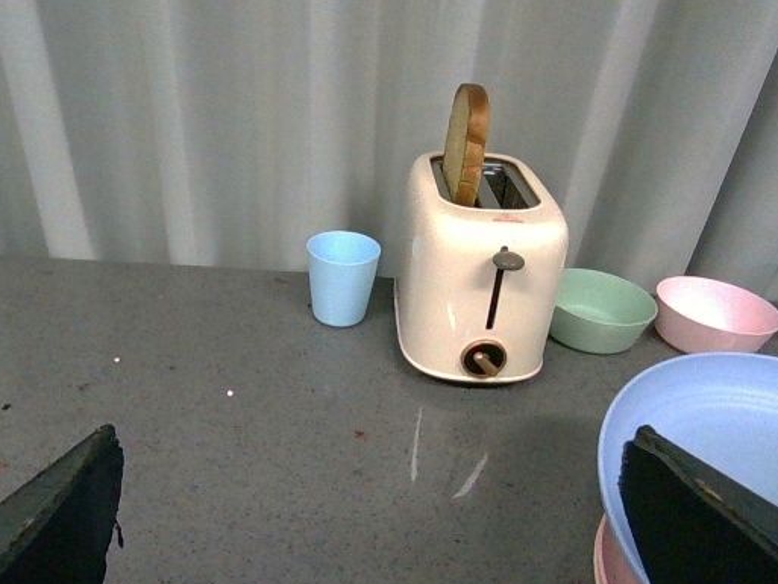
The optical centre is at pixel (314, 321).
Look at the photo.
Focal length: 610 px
Relative to the camera, what is the 3D location of the toaster? Give three values in centimeters along the axes x right, y down, z forward. -> (13.7, -3.9, 50.8)
